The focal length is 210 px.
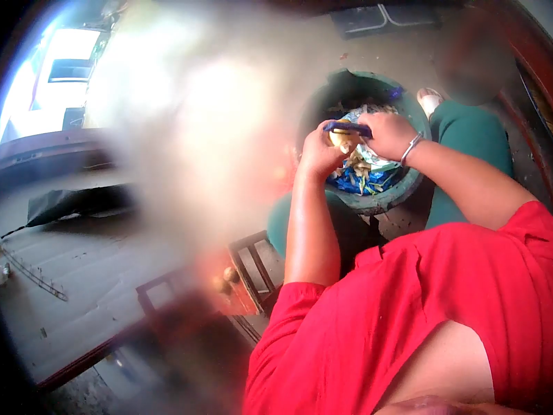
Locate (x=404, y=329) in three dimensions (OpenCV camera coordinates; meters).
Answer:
(0.106, 0.106, 0.137)

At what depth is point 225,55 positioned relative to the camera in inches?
35.32

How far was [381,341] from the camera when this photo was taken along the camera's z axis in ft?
0.456

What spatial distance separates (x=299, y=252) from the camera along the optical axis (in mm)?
322

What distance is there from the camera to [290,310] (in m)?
0.258

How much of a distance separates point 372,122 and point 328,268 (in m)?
0.245

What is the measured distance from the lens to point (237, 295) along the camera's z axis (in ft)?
2.510

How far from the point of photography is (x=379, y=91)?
0.448 m

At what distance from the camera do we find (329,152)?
1.062 ft

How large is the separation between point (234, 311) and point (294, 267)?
2.078 ft

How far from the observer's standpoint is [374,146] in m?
0.312

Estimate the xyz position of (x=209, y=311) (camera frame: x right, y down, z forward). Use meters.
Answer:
(-0.308, 0.442, 0.822)

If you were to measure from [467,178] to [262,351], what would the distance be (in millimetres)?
351

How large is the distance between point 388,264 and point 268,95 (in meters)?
0.859

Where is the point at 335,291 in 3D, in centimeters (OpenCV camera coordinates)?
(6.3, 9.4, 21.7)

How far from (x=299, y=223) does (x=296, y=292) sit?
106mm

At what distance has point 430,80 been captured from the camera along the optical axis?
56.9 centimetres
